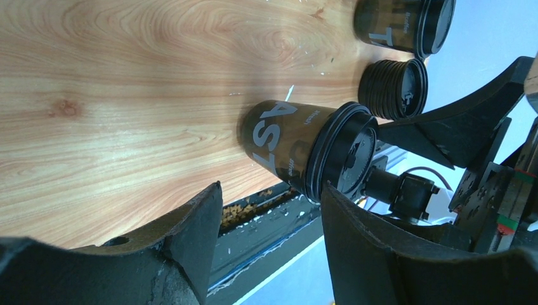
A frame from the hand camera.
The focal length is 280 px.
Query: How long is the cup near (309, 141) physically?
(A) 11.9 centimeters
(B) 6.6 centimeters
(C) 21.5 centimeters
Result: (A) 11.9 centimeters
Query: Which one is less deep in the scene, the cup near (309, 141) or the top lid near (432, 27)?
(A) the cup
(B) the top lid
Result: (A) the cup
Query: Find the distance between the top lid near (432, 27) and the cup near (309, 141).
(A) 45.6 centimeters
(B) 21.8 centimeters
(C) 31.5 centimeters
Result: (B) 21.8 centimeters
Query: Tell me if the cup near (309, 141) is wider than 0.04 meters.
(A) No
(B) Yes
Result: (B) Yes
